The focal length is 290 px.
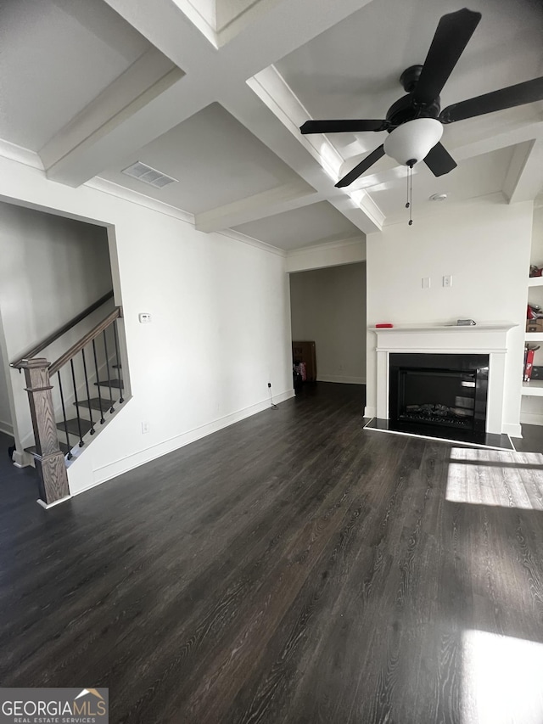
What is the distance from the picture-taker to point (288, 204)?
9.62ft

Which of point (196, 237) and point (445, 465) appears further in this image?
point (196, 237)

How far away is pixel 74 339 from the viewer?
12.2 ft

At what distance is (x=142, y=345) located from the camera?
309cm

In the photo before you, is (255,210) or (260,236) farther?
(260,236)

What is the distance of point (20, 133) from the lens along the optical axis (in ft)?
6.68

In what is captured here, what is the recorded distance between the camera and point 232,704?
1.06 meters

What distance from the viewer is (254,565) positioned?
1.70 m

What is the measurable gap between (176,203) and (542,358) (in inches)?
192

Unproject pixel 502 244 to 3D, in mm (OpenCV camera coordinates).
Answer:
(2606, -1329, 3271)

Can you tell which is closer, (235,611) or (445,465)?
(235,611)

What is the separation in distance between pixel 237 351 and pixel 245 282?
3.62 feet

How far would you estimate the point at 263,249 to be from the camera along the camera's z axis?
4.87 m

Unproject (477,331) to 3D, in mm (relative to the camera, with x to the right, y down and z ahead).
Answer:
(2386, -354, 3365)

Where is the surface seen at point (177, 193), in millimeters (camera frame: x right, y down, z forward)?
(-969, -1745, 3000)

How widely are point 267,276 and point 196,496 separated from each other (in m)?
3.71

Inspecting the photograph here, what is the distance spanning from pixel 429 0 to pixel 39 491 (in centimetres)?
404

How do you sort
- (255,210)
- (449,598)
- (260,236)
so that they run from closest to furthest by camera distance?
(449,598), (255,210), (260,236)

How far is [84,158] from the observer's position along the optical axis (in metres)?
2.08

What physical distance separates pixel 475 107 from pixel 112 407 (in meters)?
3.57

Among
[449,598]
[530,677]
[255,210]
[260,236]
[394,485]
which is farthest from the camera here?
[260,236]

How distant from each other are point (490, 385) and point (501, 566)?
234 centimetres

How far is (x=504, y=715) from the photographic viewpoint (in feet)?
3.29
